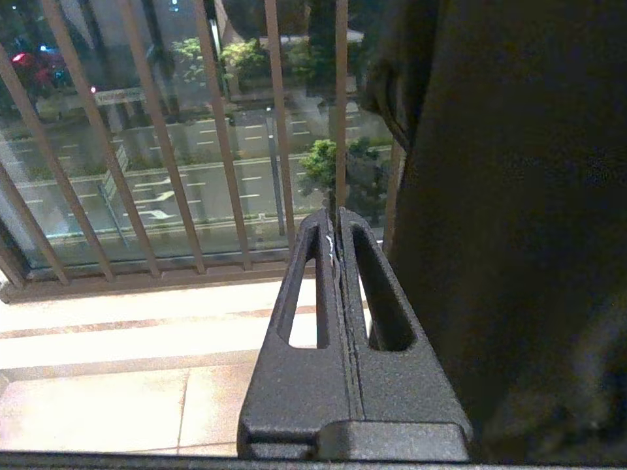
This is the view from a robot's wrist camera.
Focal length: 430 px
**Question:** What's the depth of the point at (60,213) in this frame?
[A] 52.4 centimeters
[B] 100.3 centimeters
**Answer:** B

**Question:** What's the range from the camera to the point at (23,115)?
[A] 17.7 centimeters
[B] 38.4 centimeters
[C] 83.4 centimeters
**Answer:** C

**Question:** How far does the camera sit from the point at (115,87)?
[A] 38.1 centimeters
[B] 81.7 centimeters
[C] 174.9 centimeters
**Answer:** B

**Question:** Could you check which is nearer to the camera, the point at (330,86) or the point at (280,263)?
[A] the point at (330,86)
[B] the point at (280,263)
**Answer:** A

**Question:** Determine whether the point at (371,170) is positioned at a distance of less than 200 centimeters from the camera.
[A] Yes
[B] No
**Answer:** A

**Question:** Camera distance of the point at (28,342)?
[A] 71.3 centimeters
[B] 115.6 centimeters
[C] 43.9 centimeters
[D] 27.1 centimeters
**Answer:** B

**Question:** Tell me how far it is between the point at (330,86) and the point at (60,213).
[A] 70.1 centimeters
[B] 108.3 centimeters
**Answer:** A

